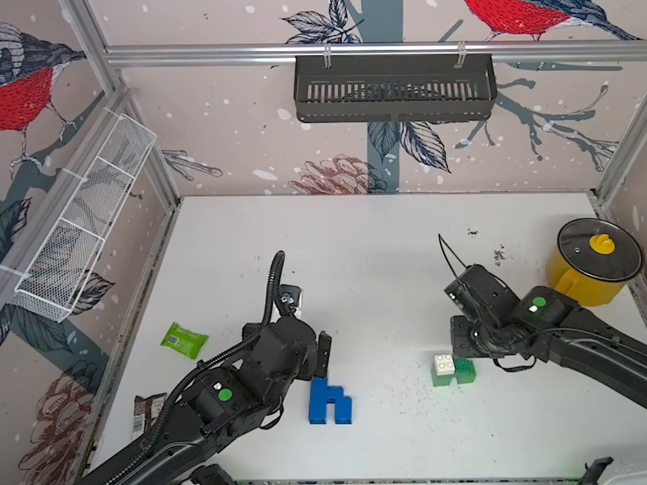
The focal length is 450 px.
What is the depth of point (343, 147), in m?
1.164
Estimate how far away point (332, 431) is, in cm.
84.4
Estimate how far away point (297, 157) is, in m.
1.185
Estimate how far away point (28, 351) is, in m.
0.769
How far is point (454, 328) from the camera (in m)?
0.717
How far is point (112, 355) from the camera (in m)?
0.997
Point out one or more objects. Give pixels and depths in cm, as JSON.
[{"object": "white wire mesh basket", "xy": [53, 285], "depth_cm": 73.1}]
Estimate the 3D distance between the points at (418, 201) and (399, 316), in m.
0.390
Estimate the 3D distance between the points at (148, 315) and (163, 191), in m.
0.367
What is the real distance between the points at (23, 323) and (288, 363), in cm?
50.7
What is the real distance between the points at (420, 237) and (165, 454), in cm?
78.4
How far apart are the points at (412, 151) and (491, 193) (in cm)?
26.6
